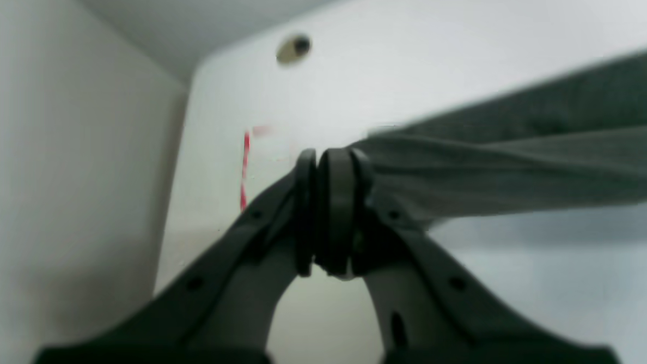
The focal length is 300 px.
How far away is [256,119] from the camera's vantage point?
1.508 feet

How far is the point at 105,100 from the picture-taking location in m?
0.573

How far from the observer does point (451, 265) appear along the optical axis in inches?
2.64

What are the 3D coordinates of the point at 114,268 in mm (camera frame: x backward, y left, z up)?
(-536, 376, -156)

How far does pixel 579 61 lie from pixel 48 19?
0.758 meters

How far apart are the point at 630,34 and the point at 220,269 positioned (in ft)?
1.343

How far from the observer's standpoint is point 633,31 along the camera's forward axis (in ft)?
0.888

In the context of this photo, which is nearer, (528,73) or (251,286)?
(251,286)

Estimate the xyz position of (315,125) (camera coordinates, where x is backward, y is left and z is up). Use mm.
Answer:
(-402, 10, 76)

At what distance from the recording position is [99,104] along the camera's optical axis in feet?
1.846

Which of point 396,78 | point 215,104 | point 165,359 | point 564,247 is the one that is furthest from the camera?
point 215,104

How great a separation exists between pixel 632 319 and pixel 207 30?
710 mm

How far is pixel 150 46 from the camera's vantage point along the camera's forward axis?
2.070 feet

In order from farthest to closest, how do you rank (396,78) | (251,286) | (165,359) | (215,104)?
(215,104), (396,78), (251,286), (165,359)

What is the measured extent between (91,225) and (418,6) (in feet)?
2.063

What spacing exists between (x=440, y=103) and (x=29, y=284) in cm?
63.4

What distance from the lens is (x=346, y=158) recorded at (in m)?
0.101

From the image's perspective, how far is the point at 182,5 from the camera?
53.7cm

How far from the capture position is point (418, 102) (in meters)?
0.346

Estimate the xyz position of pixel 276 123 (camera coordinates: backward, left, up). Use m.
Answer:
(-0.437, 0.069, 0.086)

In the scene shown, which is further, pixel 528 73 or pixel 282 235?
pixel 528 73

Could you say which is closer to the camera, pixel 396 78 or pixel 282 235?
pixel 282 235

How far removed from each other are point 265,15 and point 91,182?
1.409 feet
